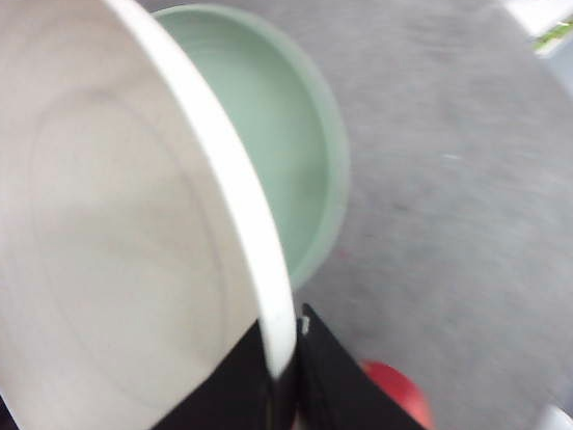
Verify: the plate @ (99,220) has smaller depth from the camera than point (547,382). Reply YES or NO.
YES

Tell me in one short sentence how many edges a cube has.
A cube has twelve edges.

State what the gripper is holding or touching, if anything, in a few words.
The rim of a whitish plate

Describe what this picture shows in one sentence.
A dark gripper is at the rim of a tilted, pale round dish close to the camera, with a pale green dish and a blurry red object on a grey surface behind it.

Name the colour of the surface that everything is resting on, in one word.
Grey

